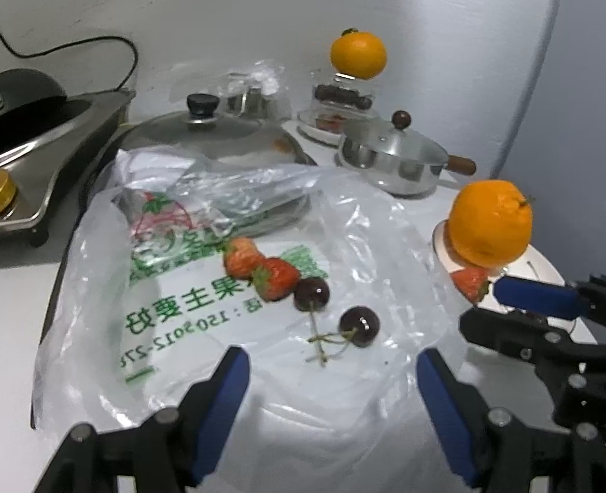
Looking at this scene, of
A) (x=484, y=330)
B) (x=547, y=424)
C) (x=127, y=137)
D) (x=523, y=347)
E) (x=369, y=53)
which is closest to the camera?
(x=523, y=347)

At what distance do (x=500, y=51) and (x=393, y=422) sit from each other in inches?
34.74

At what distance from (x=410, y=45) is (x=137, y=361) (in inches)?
29.35

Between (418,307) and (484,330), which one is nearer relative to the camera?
(484,330)

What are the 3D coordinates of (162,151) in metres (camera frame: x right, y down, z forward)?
(-0.126, -0.086, 0.256)

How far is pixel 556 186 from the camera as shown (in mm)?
447

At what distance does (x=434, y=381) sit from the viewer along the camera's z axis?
9.1cm

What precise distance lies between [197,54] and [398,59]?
42.6 cm

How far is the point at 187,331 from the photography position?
21.3cm

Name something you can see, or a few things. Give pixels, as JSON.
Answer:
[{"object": "clear plastic bag", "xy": [343, 260]}]

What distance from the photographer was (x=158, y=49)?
49.3 centimetres

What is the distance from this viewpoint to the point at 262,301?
0.813 feet

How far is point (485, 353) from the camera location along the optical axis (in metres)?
0.231

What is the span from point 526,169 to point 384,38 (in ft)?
1.333

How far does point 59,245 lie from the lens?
25.9cm

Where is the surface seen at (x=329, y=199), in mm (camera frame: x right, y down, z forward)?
(22, -39, 262)

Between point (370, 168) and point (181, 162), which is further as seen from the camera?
point (370, 168)

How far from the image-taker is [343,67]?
0.479 m
